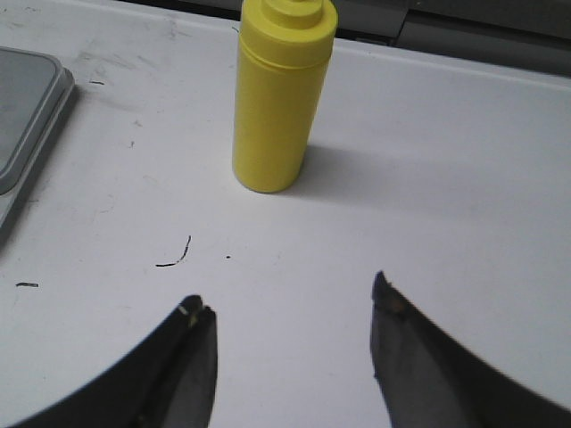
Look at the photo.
Projected onto the approach axis, the distance from the fingertips to the bottle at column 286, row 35 comes to 0.180 m.
Lining the jaws up with the bottle requires a translation of 0.002 m left and 0.073 m up.
